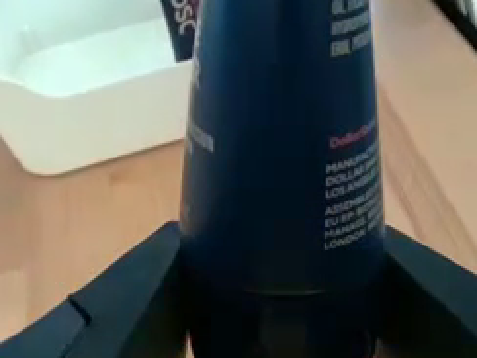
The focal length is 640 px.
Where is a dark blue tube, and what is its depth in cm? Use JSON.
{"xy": [282, 229], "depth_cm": 8.0}
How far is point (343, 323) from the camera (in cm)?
8.6
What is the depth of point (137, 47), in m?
0.433
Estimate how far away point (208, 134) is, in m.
0.083
